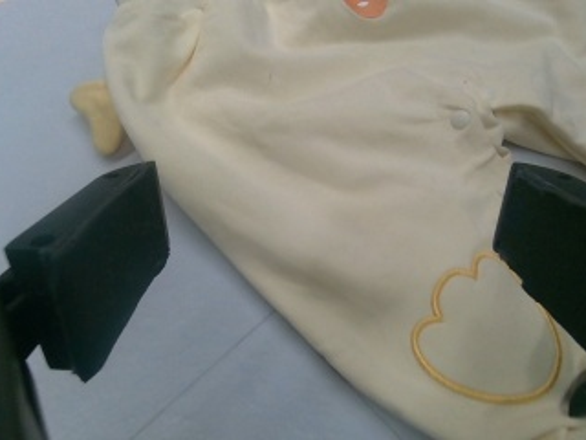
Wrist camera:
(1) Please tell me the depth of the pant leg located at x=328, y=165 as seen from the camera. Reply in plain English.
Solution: Measured from the camera, the pant leg located at x=328, y=165 is 19.8 centimetres away.
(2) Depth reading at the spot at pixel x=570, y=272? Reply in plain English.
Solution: The depth of the spot at pixel x=570, y=272 is 7.4 centimetres.
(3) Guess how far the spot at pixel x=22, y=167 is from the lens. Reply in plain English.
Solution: Measured from the camera, the spot at pixel x=22, y=167 is 21.4 centimetres away.
